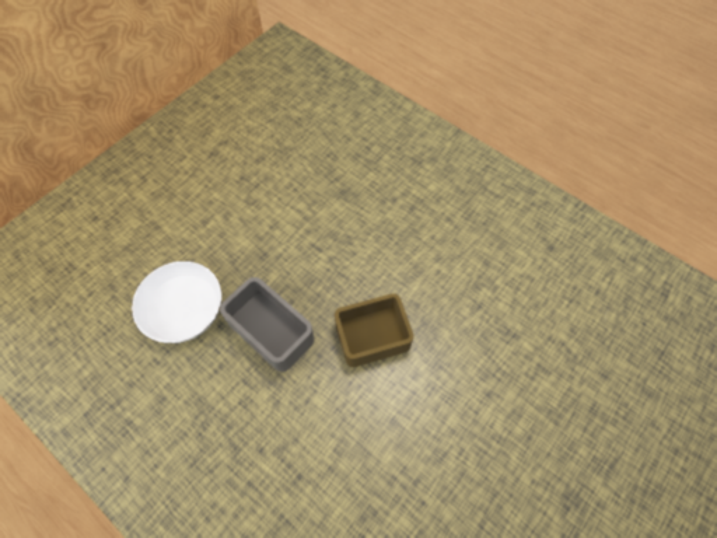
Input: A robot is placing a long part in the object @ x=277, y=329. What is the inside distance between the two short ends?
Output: approx. 0.106 m
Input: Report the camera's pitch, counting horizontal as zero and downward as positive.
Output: approx. 63 degrees
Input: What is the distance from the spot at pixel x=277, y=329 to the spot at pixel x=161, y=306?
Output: approx. 0.173 m
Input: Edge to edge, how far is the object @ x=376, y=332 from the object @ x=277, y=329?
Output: approx. 0.032 m
